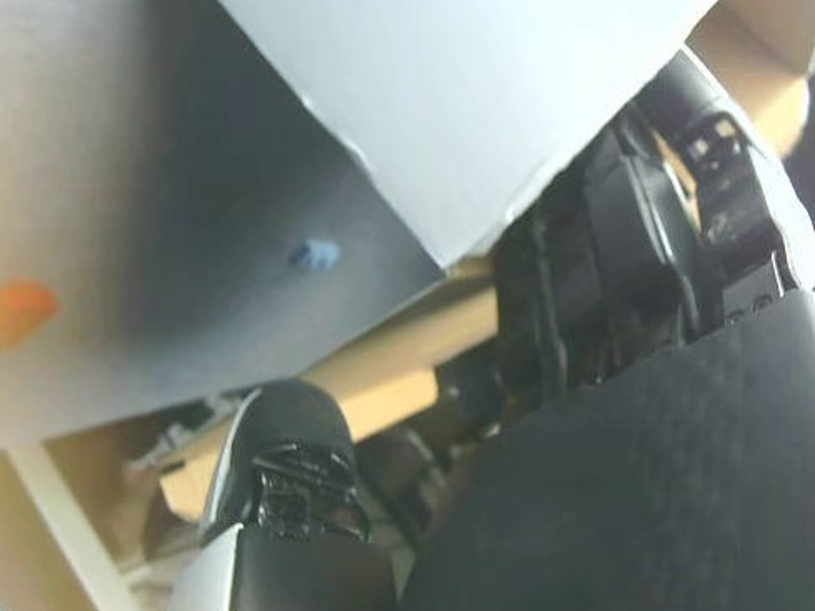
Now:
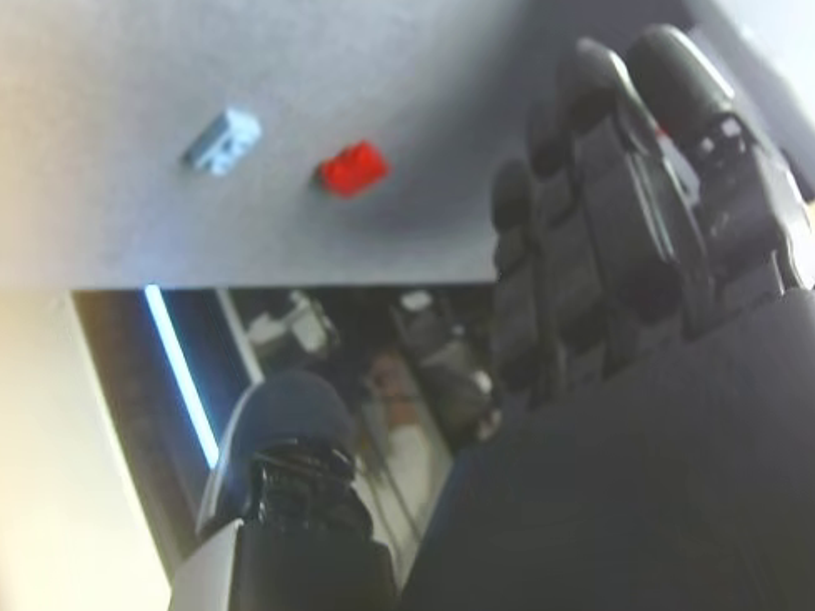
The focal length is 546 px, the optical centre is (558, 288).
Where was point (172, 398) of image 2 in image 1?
out of view
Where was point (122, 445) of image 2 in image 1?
out of view
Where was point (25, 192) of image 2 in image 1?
out of view
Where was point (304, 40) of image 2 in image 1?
out of view
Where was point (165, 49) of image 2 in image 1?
out of view
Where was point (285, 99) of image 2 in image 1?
out of view
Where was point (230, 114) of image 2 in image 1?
out of view
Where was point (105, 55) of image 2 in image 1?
out of view
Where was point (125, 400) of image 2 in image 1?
out of view
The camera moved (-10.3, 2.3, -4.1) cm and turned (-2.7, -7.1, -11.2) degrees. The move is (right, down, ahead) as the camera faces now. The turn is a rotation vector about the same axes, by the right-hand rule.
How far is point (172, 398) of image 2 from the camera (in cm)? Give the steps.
Match in image 1: out of view, so can't triangulate
Estimated depth ≈ 52.9 cm
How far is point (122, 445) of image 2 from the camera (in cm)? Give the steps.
Match in image 1: out of view, so can't triangulate
Estimated depth ≈ 48.3 cm
